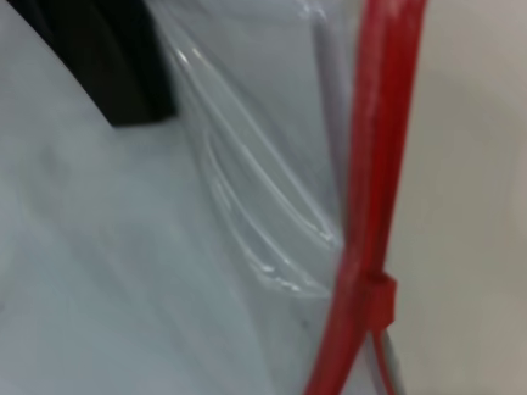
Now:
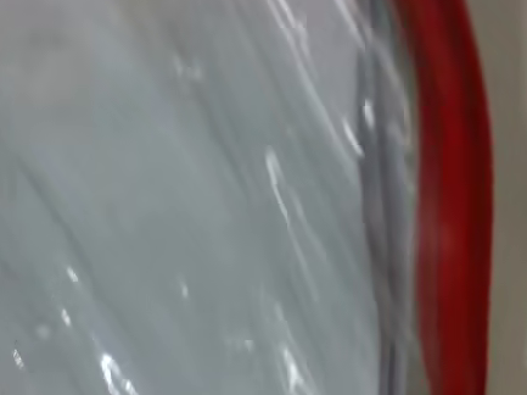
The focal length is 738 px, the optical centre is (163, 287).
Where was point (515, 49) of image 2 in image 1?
out of view
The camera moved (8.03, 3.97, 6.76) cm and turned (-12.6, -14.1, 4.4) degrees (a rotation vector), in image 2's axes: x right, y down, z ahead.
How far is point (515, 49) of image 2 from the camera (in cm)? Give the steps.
Same point in image 1: out of view, so can't triangulate
Estimated depth ≈ 17.2 cm
